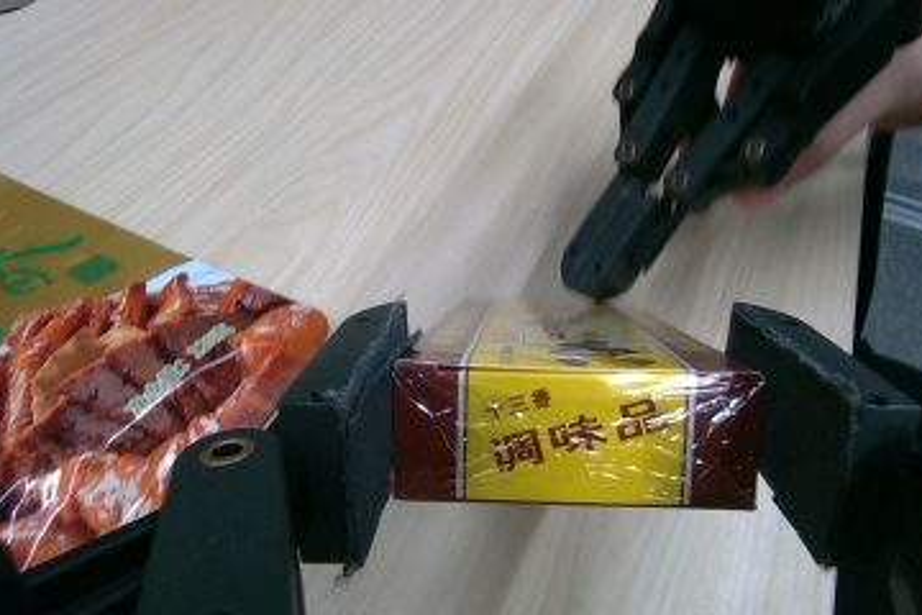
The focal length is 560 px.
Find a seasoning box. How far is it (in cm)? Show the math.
Location: (569, 406)
Edge pixels: (394, 398), (760, 408)
Size in the image = √((760 − 394)² + (408 − 398)²) = 366 px
Physical size ≈ 4.8 cm
Depth = focal length × physical size ÷ size in the image = 560 × 4.8 ÷ 366 = 7.3 cm
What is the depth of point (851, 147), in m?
0.302
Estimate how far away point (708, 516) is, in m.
0.182
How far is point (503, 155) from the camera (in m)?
0.281
